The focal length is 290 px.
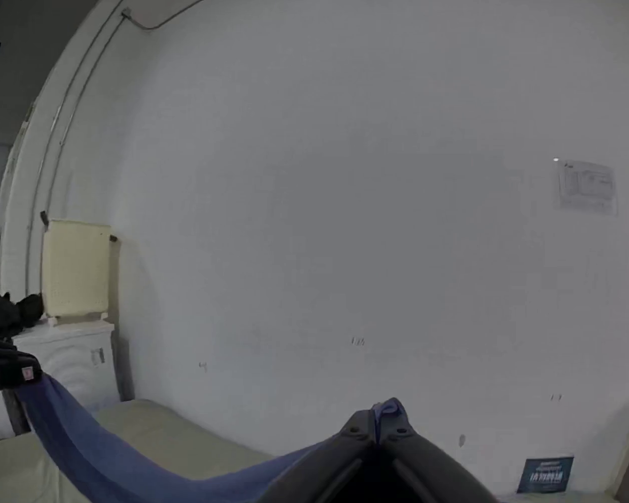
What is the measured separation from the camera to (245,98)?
41.81 inches

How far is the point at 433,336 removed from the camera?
27.80 inches

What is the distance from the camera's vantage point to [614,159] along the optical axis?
531 millimetres

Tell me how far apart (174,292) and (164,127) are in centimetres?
80.9

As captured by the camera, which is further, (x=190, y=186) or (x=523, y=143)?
(x=190, y=186)

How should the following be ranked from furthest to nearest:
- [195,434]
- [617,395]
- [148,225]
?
[148,225], [195,434], [617,395]

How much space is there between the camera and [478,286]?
0.68 m

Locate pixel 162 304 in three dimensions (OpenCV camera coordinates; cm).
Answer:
(-65.4, 19.9, 111.4)

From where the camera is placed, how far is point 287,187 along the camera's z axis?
3.048 feet

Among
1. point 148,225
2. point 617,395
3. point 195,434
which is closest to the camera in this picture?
point 617,395

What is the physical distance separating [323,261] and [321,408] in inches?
18.11

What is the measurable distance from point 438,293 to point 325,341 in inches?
14.16

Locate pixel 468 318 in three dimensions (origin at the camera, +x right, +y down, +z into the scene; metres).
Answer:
(0.412, 0.176, 0.676)

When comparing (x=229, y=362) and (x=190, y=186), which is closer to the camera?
(x=229, y=362)

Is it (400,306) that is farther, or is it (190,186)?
(190,186)

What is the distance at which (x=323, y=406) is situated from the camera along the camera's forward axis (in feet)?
2.63

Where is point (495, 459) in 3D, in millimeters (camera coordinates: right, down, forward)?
(518, 625, 574)

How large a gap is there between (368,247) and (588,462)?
41.31 inches

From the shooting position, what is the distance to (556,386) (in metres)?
0.54

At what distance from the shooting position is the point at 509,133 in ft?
2.24

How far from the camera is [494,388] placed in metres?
0.62

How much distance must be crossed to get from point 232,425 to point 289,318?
50.9cm

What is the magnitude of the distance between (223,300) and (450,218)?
2.586ft
